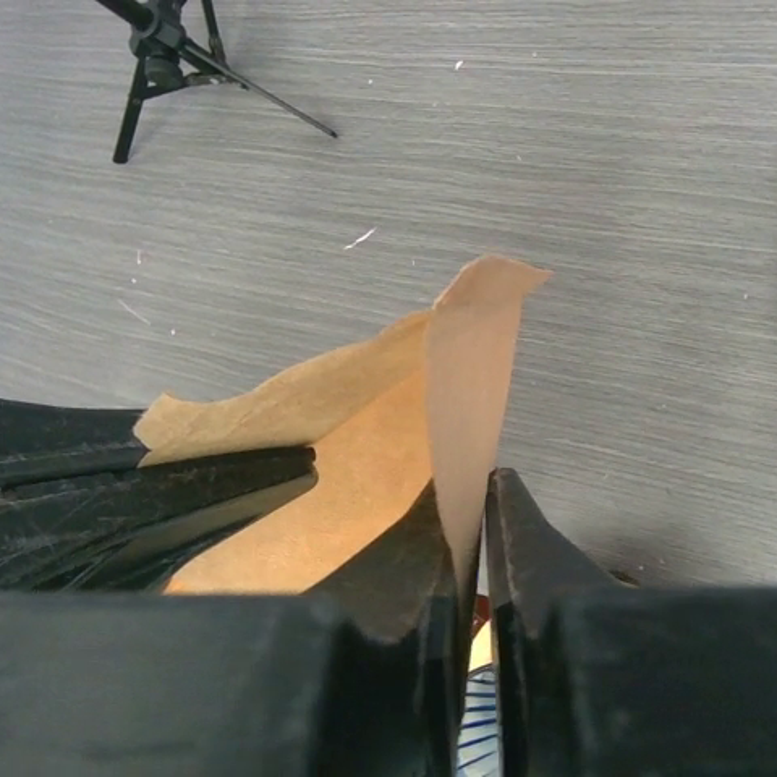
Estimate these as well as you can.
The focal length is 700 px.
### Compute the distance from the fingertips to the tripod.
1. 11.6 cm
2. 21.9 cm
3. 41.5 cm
3

